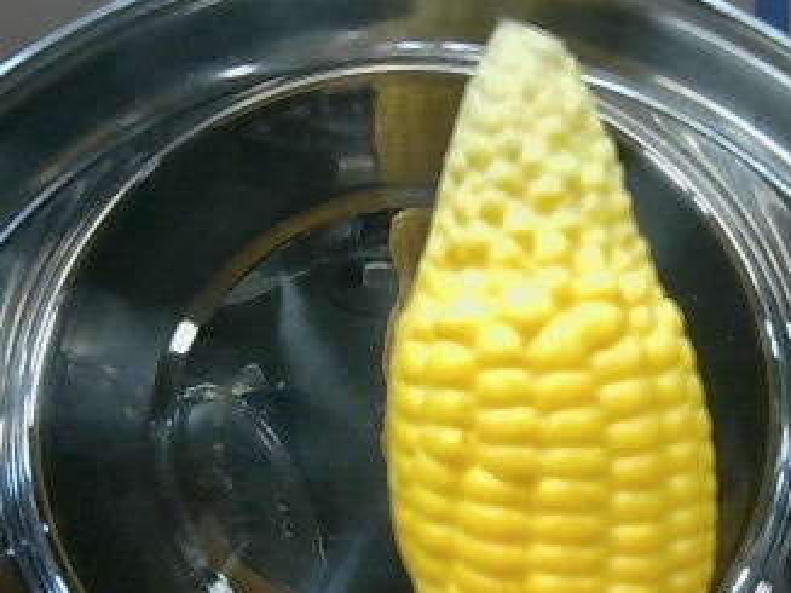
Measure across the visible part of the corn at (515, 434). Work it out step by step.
Physical size ≈ 3.9 cm
Endpoints: (385, 437), (709, 432)
Apparent size = √((709 - 385)² + (437 - 432)²) = 324 px
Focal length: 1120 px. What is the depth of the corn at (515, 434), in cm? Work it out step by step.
Distance from the camera = focal length · physical size / apparent size = 1120 · 3.9 / 324 = 13.5 cm
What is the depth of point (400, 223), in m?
0.27
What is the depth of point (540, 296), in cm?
12.5
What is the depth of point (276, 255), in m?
0.28
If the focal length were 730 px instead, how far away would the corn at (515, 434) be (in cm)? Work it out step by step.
Distance from the camera = focal length · physical size / apparent size = 730 · 3.9 / 324 = 8.8 cm
